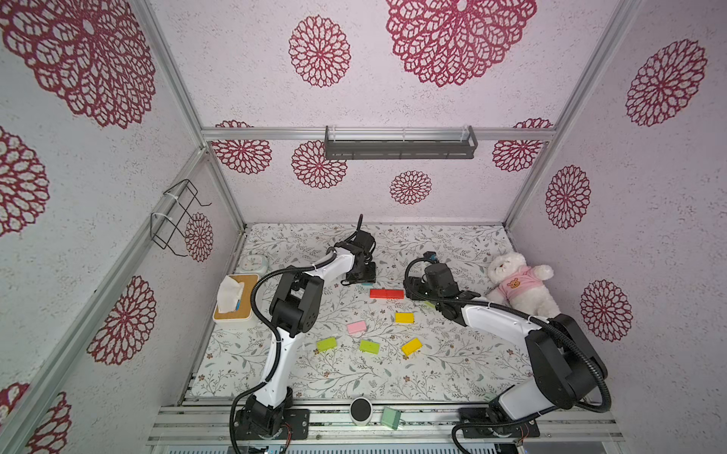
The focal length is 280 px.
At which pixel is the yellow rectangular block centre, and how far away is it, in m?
(400, 317), 0.965 m
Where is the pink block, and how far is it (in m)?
(360, 326), 0.933 m
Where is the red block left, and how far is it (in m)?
(378, 293), 1.009 m
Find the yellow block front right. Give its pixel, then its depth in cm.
(412, 346), 89.2 cm
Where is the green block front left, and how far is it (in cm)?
(331, 342), 90.4 cm
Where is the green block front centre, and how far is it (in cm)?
(365, 346), 89.4 cm
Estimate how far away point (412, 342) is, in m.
0.900
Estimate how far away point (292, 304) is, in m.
0.613
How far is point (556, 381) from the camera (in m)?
0.449
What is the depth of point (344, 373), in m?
0.844
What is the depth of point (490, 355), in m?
0.883
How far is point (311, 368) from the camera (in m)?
0.854
